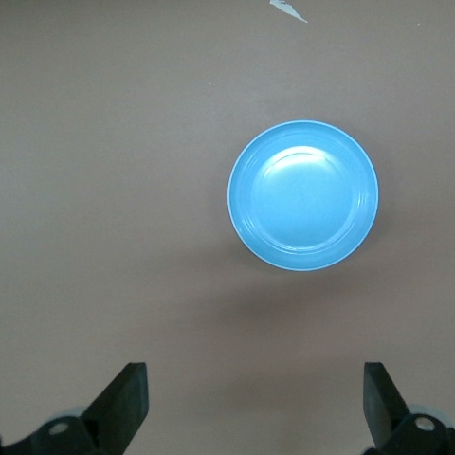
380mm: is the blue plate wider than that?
No
